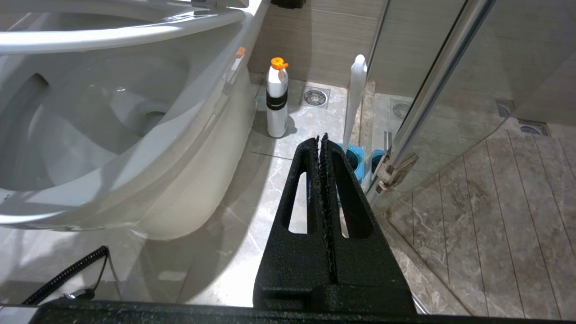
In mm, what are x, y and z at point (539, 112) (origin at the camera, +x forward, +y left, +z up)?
(883, -788, 154)

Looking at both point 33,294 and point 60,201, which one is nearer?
point 60,201

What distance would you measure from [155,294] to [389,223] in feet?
1.766

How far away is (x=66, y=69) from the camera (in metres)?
0.521

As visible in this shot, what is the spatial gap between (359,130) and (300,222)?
0.311 meters

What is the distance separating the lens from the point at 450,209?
2.291ft

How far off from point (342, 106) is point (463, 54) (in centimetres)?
64.5

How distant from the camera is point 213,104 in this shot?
450 millimetres

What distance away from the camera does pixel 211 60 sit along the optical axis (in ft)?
1.441

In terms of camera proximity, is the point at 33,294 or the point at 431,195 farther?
the point at 431,195

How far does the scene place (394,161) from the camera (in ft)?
1.411

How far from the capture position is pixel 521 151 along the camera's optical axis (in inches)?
32.54

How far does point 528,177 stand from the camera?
0.771m

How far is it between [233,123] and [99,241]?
16.14 inches

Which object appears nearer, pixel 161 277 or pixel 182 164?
pixel 182 164

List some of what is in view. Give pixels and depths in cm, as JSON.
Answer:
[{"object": "bowl", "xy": [90, 117], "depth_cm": 54.8}, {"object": "white cleaner bottle", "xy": [276, 99], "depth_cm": 70.6}, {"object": "brush", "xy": [357, 99], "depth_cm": 48.5}]

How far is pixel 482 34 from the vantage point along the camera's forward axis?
27.5 cm

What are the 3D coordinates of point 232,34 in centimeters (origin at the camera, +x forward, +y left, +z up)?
(47.8, 8.9, 21.1)
